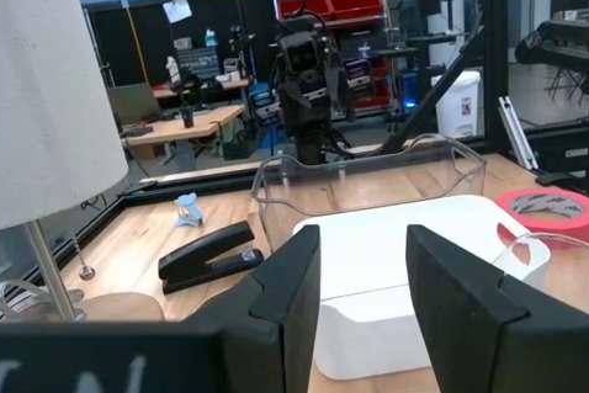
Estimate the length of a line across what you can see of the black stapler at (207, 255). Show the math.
Actual size ≈ 5.2 cm
Edge pixels: (202, 237), (214, 278)
Size in pixels = sqrt((214 - 202)^2 + (278 - 237)^2) = 43 px
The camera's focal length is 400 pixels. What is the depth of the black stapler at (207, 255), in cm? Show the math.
Distance from the camera = focal length * actual size / size in pixels = 400 * 5.2 / 43 = 48.4 cm
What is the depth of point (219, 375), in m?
0.036
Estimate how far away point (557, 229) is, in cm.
44.7
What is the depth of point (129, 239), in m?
0.639
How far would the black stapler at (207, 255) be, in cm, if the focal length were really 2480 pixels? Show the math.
Distance from the camera = focal length * actual size / size in pixels = 2480 * 5.2 / 43 = 299.9 cm
